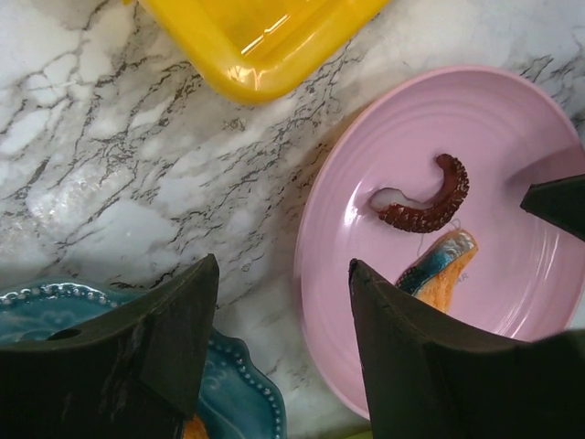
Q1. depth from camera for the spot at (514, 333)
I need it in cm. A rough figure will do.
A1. 24

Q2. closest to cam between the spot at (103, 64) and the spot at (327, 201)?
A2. spot at (103, 64)

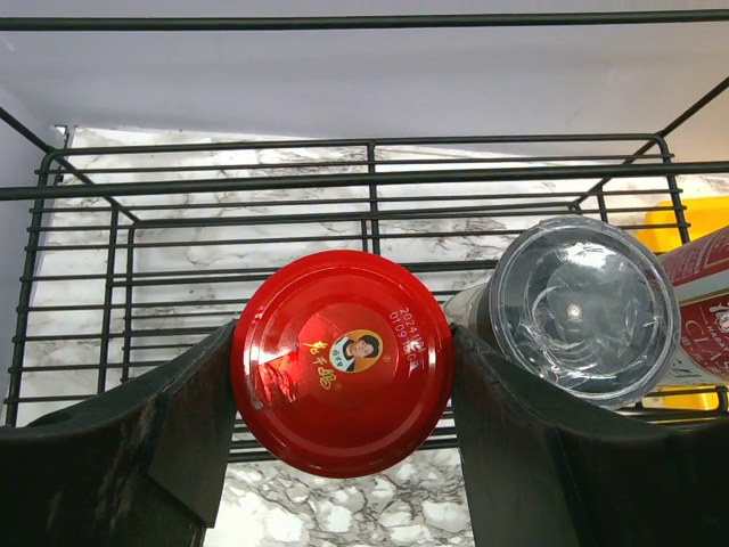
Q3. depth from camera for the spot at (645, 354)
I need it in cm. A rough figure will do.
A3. 14

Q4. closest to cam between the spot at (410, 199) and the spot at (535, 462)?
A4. spot at (535, 462)

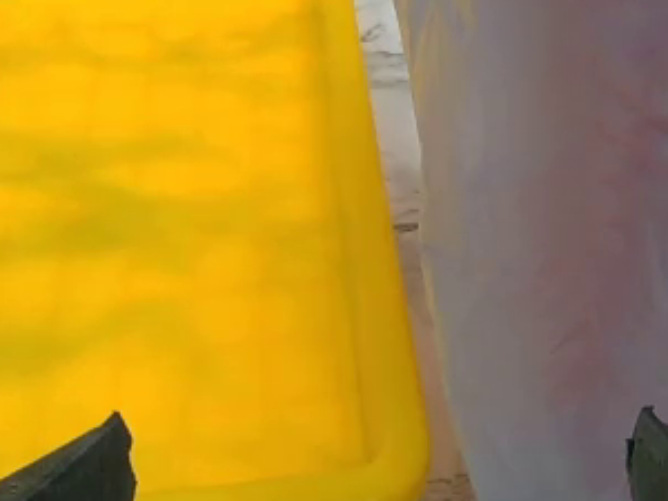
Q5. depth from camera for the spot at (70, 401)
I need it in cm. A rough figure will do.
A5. 30

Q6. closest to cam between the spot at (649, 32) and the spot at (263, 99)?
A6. spot at (649, 32)

